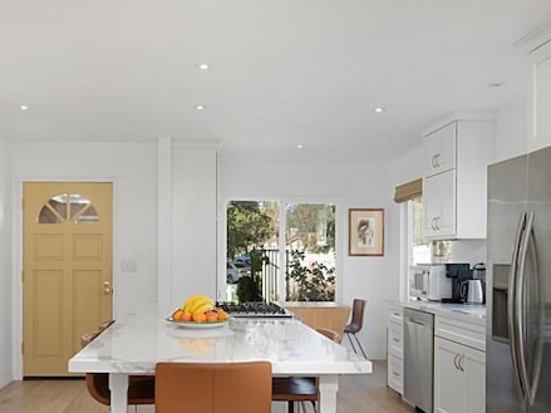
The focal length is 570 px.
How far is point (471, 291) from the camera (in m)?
4.734
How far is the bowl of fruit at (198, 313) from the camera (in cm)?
294.7
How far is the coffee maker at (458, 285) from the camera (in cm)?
480.9
